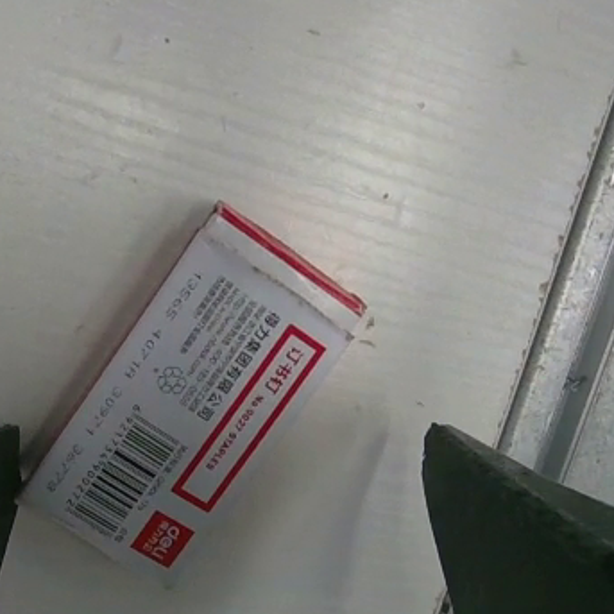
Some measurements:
Q: How far must I push the gripper forward so the fingertips line up with the box @ (246, 328)? No need to be exact. Answer in a sentence.
A: The fingertips would draw level with the box @ (246, 328) after a forward move of 12 mm.
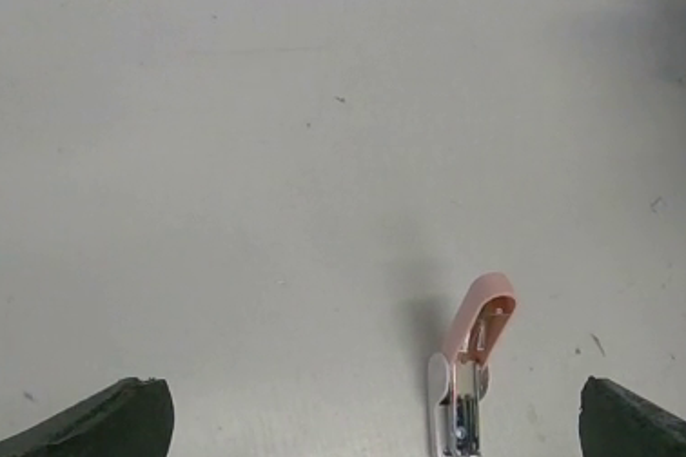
Q: How far must I push the gripper forward so the fingertips line up with the small pink stapler @ (460, 369)? No need to be exact. Answer in a sentence.
A: The fingertips would draw level with the small pink stapler @ (460, 369) after a forward move of 138 mm.
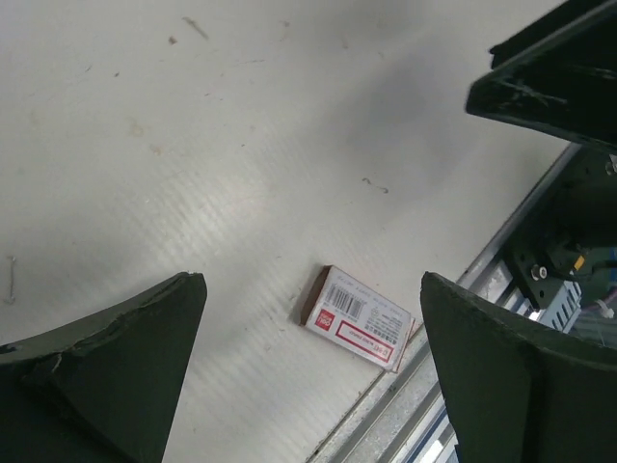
Q: How far must I push the gripper forward so the fingertips line up with the box @ (345, 313)? No need to be exact. Answer in a sentence.
A: The fingertips would draw level with the box @ (345, 313) after a forward move of 24 mm.
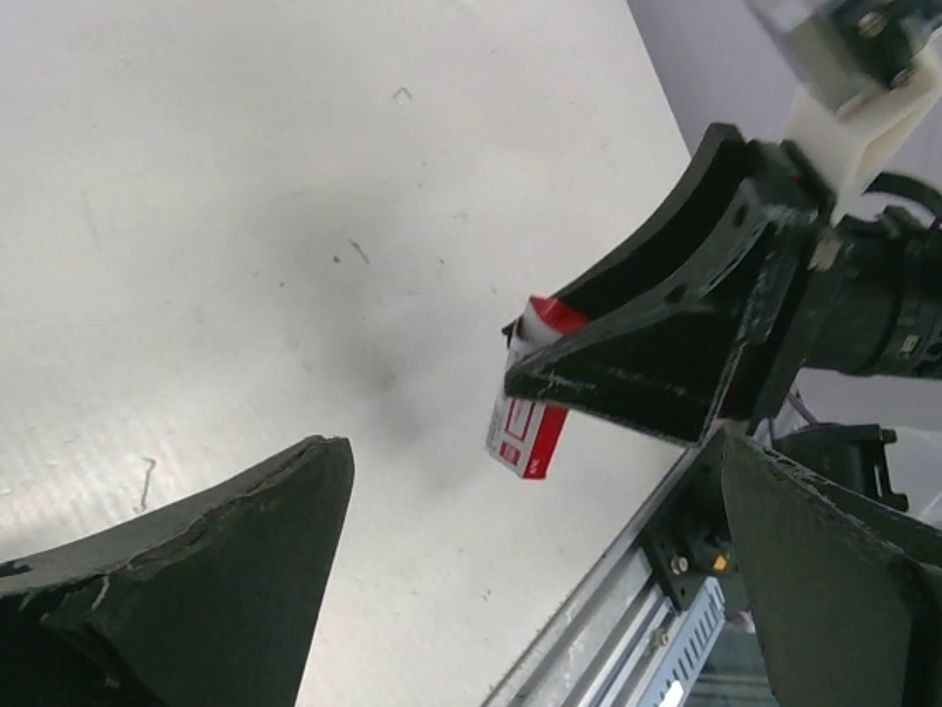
Q: How far must I push the gripper forward so the fingertips line up with the white red-labelled box @ (524, 427)? No need to be exact. Answer in a sentence.
A: The fingertips would draw level with the white red-labelled box @ (524, 427) after a forward move of 74 mm.
